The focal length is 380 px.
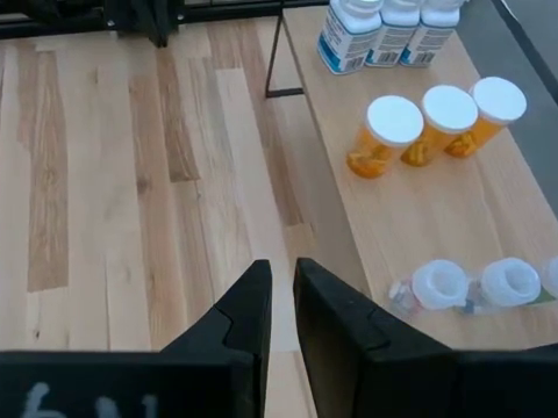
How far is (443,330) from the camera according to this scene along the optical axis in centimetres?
31.4

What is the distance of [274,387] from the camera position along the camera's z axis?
16.20 inches

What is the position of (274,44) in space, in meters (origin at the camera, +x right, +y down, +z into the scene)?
(-0.006, -0.210, 0.485)

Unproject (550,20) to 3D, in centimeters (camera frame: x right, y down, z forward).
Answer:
(131.1, -91.8, 195.0)

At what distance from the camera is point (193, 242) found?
1.526 feet

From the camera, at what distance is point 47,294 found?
16.28 inches

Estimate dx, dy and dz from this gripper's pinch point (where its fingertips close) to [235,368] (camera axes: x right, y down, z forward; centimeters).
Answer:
(-0.6, -0.2, -6.8)

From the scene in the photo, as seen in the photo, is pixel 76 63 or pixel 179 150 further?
pixel 76 63

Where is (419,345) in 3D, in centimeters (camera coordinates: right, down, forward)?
(2.2, 2.2, 6.2)

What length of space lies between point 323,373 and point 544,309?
336 mm

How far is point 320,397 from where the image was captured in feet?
0.276

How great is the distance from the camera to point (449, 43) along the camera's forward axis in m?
0.453

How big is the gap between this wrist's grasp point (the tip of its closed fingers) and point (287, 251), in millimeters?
370

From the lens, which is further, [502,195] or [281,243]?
[281,243]

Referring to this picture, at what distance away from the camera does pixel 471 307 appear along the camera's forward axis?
0.318 metres

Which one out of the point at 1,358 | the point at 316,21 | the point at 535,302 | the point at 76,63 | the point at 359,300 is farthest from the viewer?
the point at 76,63

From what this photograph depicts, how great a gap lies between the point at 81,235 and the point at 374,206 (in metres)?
0.344

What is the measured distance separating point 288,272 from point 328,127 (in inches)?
7.23

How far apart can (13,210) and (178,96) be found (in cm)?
27.0

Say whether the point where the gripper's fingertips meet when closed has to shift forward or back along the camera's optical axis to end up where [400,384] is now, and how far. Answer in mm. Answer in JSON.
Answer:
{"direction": "back", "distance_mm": 60}

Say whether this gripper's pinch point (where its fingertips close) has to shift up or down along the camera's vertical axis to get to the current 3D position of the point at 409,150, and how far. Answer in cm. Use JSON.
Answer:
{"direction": "up", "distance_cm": 7.4}

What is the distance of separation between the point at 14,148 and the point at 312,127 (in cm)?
41.3

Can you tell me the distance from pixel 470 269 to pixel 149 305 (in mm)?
331

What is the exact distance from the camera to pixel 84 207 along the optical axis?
462 mm

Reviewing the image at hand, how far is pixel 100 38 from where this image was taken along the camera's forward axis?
0.576 meters

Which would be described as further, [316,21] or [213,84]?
[213,84]

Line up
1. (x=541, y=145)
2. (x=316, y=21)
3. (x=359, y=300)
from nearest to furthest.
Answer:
(x=359, y=300), (x=316, y=21), (x=541, y=145)
